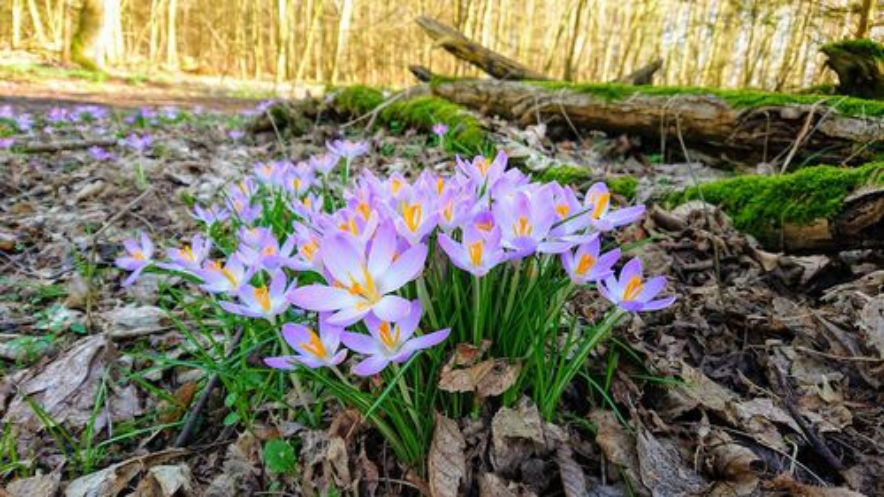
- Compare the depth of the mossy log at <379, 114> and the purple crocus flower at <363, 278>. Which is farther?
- the mossy log
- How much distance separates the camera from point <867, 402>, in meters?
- 0.361 m
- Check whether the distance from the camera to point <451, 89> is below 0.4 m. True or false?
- false
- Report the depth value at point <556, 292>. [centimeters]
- 32.2 cm
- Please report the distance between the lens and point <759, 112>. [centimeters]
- 69.4 cm
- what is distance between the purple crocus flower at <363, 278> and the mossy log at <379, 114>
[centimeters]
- 76.9 cm
